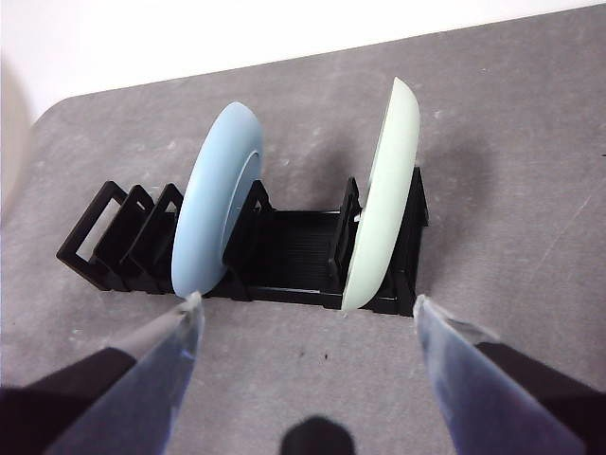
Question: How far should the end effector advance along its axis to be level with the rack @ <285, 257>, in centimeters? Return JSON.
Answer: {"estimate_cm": 32.5}

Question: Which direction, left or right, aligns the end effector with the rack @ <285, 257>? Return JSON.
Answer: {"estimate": "left"}

